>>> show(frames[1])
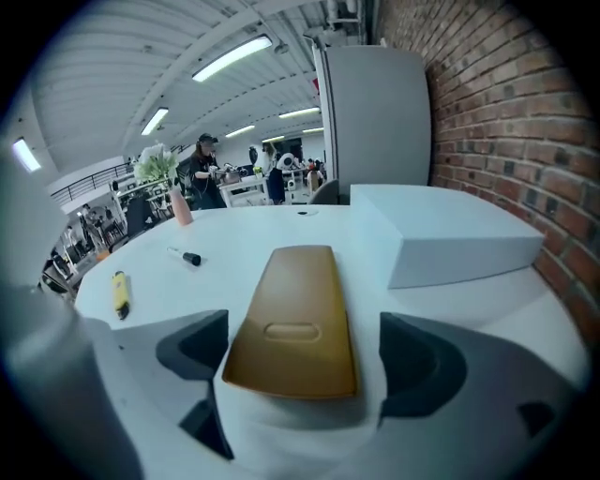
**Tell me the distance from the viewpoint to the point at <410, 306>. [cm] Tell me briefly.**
It's 10.3 cm away.

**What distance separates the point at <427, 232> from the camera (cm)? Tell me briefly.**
Close to 9.6 cm.

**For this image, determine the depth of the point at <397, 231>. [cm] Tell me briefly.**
10.1 cm.

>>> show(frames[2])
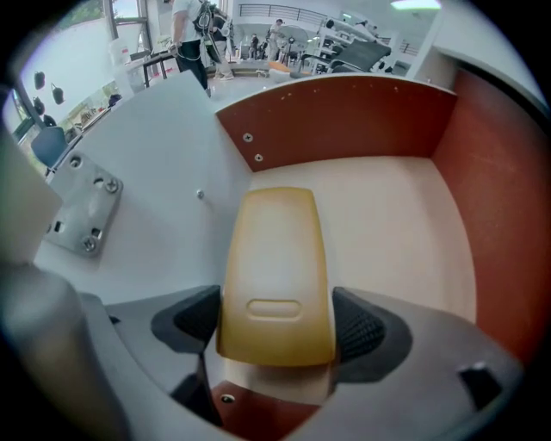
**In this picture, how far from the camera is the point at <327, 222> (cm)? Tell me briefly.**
About 13.3 cm from the camera.

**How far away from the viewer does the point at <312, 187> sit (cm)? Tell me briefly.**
Its depth is about 15.6 cm.

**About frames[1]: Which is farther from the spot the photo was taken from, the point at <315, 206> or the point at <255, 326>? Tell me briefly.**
My answer is the point at <315, 206>.

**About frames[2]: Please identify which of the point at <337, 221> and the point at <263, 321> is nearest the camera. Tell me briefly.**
Going with the point at <263, 321>.

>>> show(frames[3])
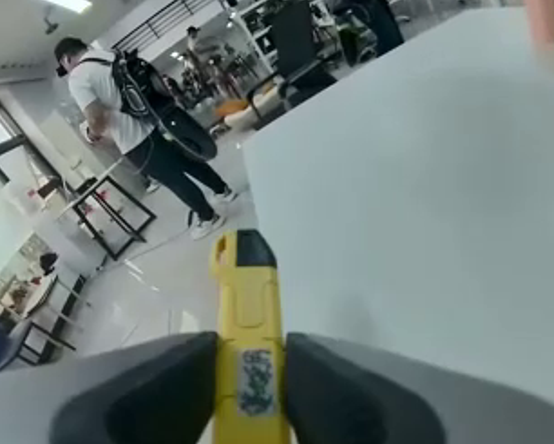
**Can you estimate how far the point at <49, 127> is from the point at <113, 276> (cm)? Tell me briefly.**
Approximately 248.4 cm.

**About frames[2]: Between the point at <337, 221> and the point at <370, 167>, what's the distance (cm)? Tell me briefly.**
About 9.3 cm, straight-line.

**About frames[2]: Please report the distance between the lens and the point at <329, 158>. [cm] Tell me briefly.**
It's roughly 16.2 cm from the lens.

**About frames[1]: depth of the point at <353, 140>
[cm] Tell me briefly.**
It's roughly 59.0 cm from the lens.

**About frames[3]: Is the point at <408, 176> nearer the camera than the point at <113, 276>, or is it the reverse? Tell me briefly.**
The point at <408, 176> is nearer the lens.

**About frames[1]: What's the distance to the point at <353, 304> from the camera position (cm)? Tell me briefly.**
Its depth is about 11.9 cm.

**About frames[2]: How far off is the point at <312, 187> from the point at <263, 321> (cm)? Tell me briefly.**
Looks like 14.6 cm.

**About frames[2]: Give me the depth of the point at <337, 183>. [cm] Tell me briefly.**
The point at <337, 183> sits about 14.7 cm away.

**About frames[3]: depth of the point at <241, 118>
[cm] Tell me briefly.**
Its depth is about 348.2 cm.

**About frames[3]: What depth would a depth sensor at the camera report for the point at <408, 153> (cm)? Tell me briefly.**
Approximately 24.2 cm.

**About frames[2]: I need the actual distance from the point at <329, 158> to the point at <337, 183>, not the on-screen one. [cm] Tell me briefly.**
Roughly 4.2 cm in a straight line.

